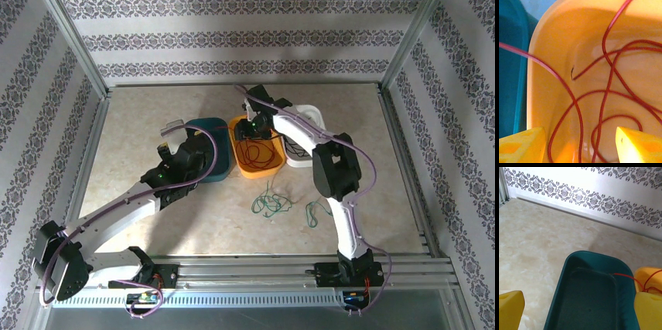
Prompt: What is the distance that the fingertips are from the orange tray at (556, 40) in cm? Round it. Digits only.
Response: 8

